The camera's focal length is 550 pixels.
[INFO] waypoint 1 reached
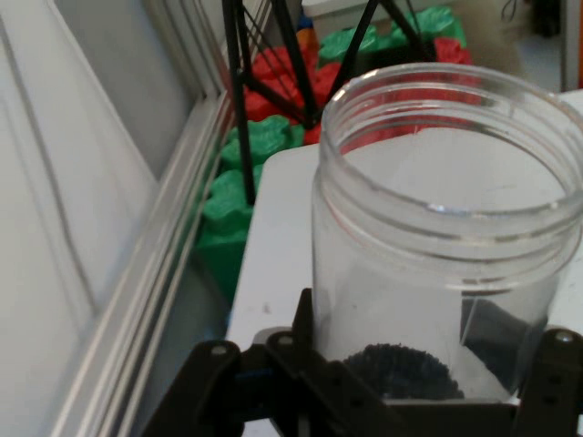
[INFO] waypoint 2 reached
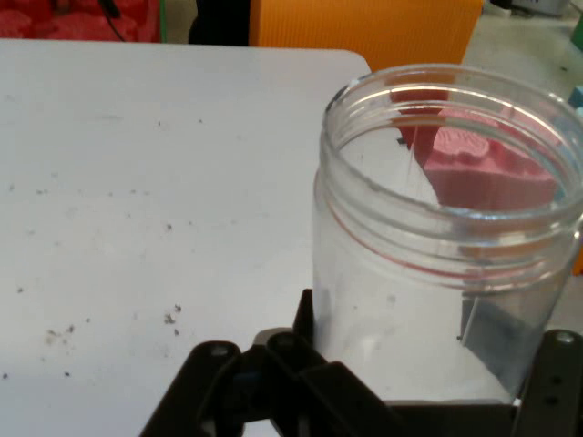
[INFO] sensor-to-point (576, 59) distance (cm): 210.2
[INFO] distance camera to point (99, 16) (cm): 86.0
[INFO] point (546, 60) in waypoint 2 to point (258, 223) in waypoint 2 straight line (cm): 197.3
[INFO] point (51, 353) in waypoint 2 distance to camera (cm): 35.9
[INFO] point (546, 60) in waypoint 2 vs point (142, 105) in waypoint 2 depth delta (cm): 148.9
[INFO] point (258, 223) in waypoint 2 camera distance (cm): 46.7
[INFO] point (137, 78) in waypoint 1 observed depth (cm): 89.4
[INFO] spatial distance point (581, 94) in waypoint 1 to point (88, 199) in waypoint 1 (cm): 63.6
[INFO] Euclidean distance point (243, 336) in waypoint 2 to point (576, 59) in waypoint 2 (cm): 216.3
